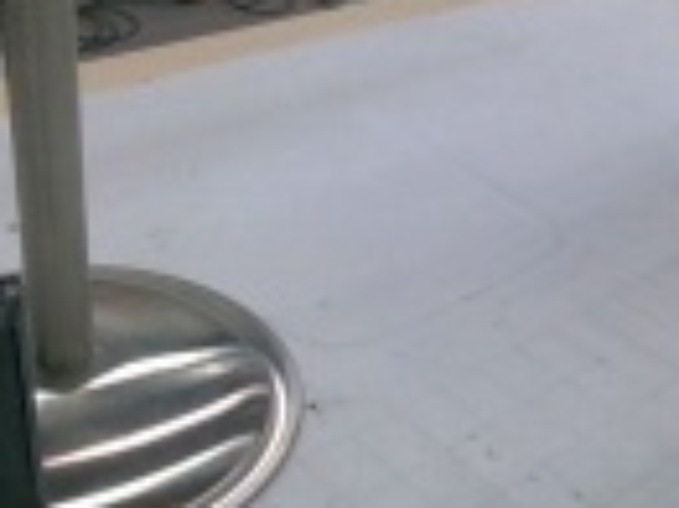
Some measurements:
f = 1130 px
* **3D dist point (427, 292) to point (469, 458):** 9 cm
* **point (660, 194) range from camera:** 52 cm
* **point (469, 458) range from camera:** 35 cm
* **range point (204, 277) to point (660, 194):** 22 cm
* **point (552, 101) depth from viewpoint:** 60 cm
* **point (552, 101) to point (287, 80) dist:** 14 cm
